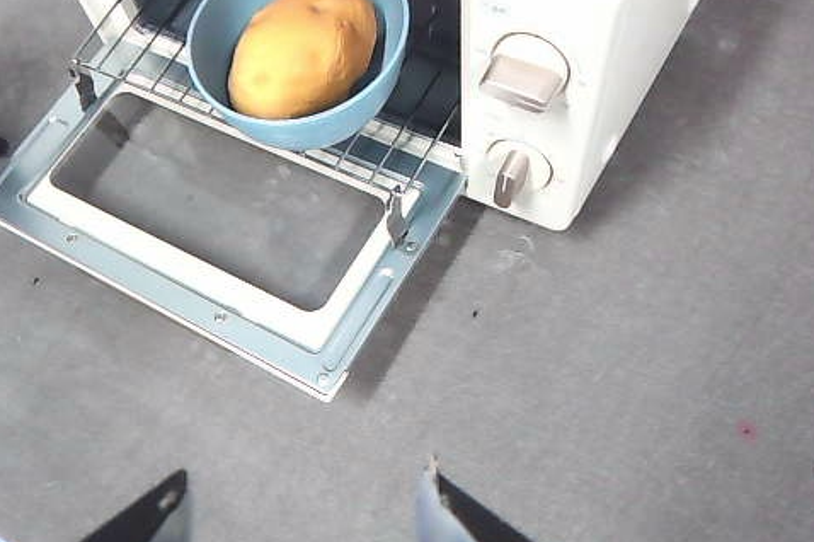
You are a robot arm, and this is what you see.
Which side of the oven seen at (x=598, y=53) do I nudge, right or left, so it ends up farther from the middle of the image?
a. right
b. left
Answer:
b.
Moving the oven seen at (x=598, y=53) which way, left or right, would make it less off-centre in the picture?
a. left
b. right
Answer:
a.
